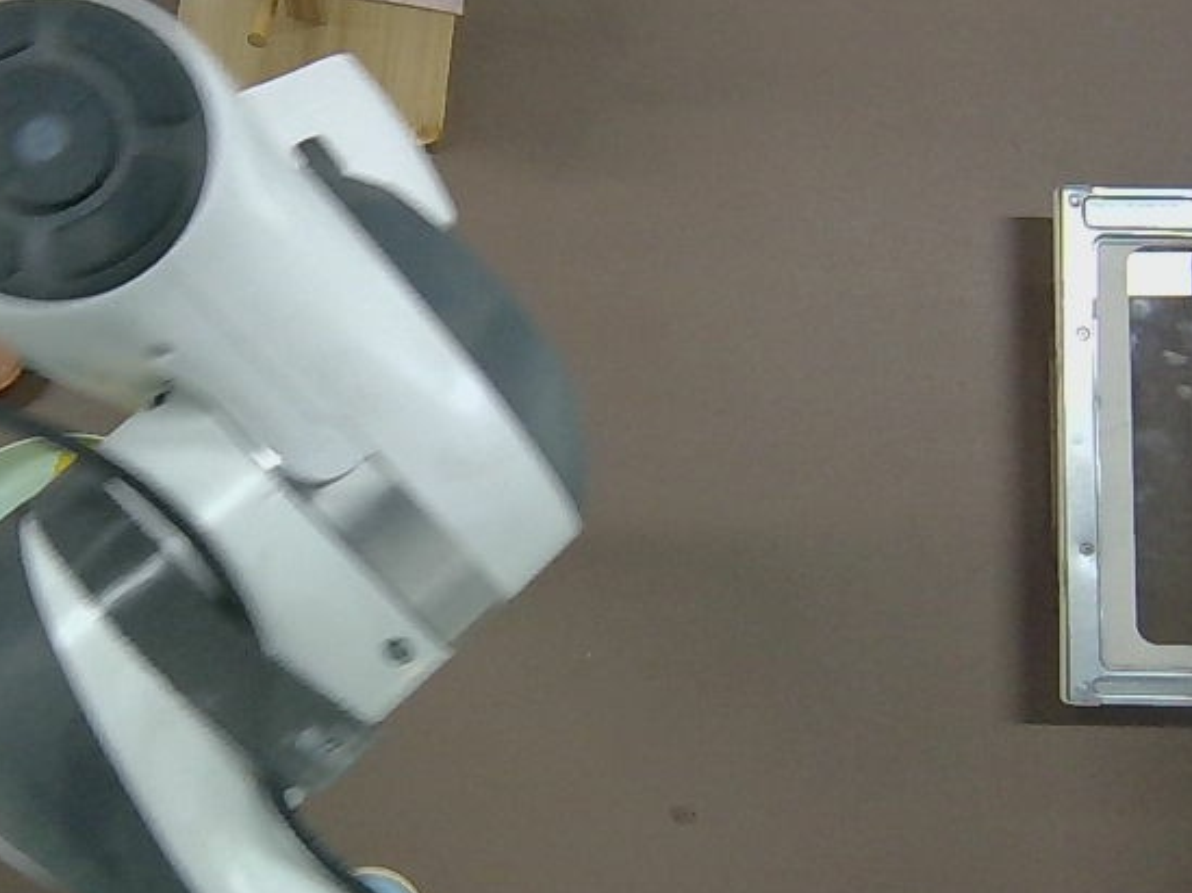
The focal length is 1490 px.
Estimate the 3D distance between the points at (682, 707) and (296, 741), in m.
0.547
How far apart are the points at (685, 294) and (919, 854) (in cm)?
34.4
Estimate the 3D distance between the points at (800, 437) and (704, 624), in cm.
12.0
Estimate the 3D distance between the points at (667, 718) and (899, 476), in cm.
19.2
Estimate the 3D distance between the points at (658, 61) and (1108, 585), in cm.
38.9
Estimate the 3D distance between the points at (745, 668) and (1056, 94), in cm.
38.5
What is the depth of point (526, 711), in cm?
84.3
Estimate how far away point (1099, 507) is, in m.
0.817
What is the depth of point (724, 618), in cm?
84.7
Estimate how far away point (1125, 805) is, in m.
0.839
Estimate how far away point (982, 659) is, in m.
0.843
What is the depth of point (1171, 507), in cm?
84.8
